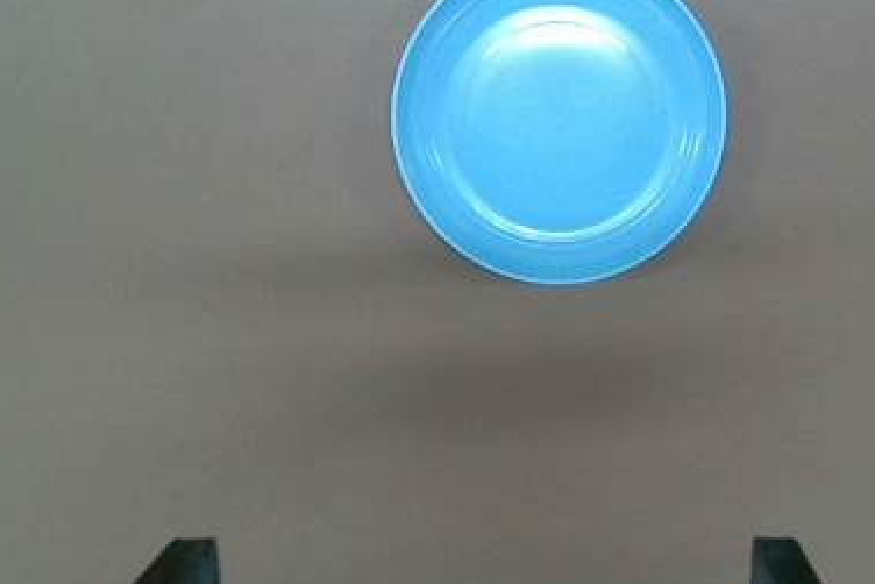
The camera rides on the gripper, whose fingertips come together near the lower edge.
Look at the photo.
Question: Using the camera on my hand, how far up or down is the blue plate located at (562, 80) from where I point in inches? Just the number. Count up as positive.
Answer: +4.4

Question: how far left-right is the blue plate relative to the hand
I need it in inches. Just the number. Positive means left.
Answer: -0.8

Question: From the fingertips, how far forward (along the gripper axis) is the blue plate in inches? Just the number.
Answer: 15.5

